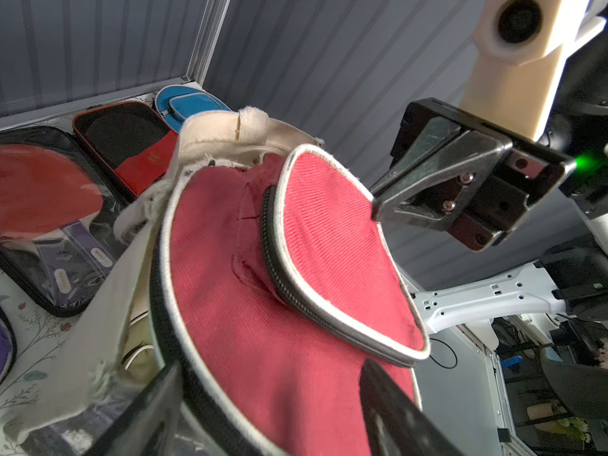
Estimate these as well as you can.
Does the red paddle at 24,189 appear on the right-hand side relative to the gripper?
=> no
Determine if the end effector, advanced 40 cm along its pointing direction, would still be short of the red paddle at 24,189.
=> no
